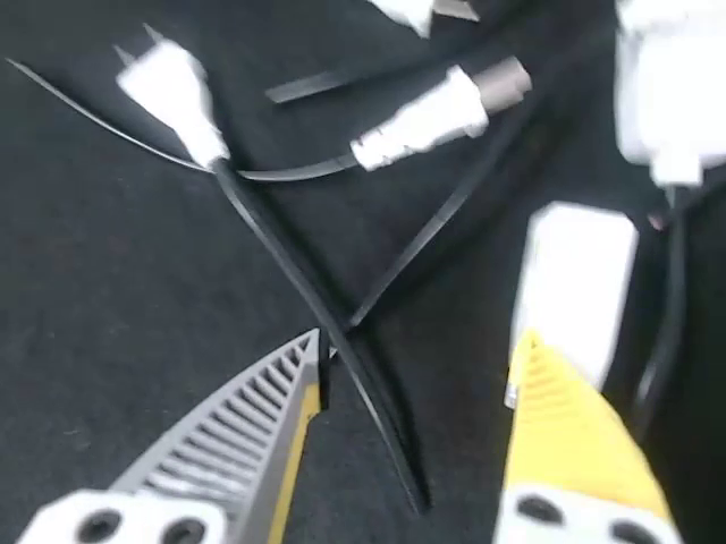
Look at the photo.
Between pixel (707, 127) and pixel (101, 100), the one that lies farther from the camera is pixel (101, 100).
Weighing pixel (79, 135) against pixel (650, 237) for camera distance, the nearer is pixel (650, 237).
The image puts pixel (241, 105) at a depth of 18 centimeters.
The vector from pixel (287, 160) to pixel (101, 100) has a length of 7 centimeters.
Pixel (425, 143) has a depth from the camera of 16 centimeters.
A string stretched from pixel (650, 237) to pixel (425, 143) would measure 7 centimeters.
